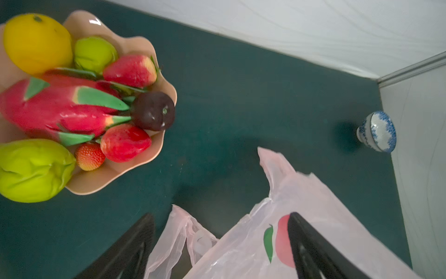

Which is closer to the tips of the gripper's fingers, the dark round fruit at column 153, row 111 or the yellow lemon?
The dark round fruit.

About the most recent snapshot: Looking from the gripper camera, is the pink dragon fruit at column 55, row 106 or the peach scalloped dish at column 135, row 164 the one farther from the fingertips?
The pink dragon fruit.

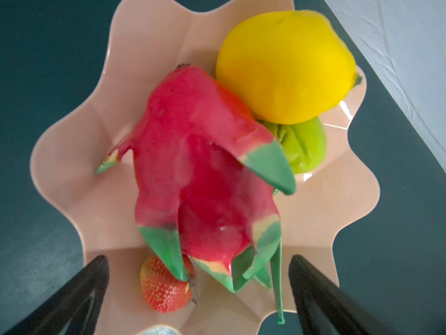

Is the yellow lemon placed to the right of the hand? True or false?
True.

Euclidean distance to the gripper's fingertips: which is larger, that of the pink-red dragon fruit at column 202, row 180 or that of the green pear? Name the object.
The green pear.

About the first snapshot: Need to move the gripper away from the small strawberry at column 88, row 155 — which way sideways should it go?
Right.

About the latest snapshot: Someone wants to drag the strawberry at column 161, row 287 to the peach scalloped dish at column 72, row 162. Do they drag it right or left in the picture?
Left.

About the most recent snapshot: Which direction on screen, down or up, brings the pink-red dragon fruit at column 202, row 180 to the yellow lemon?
Up.

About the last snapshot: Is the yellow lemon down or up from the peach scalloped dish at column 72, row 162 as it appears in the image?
Up.

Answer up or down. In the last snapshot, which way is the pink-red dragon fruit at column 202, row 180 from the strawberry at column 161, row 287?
Up.

